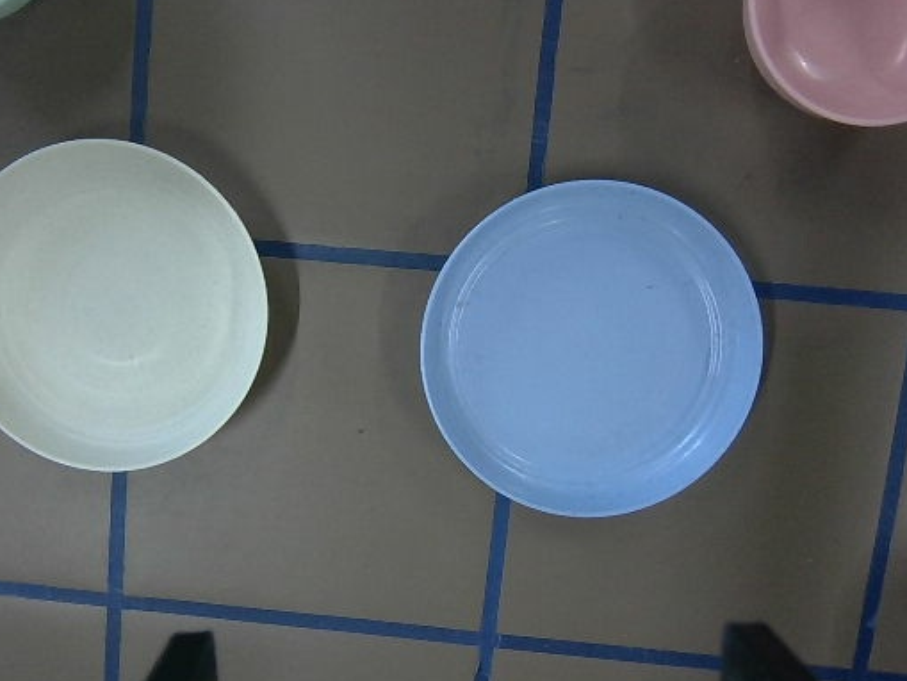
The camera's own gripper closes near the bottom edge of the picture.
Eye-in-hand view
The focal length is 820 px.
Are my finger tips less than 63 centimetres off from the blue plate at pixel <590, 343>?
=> Yep
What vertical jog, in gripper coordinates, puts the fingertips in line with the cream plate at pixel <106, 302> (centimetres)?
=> 5.3 centimetres up
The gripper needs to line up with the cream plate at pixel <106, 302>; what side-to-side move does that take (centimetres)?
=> 19.8 centimetres left
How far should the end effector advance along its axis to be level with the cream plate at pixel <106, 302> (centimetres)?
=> 36.1 centimetres
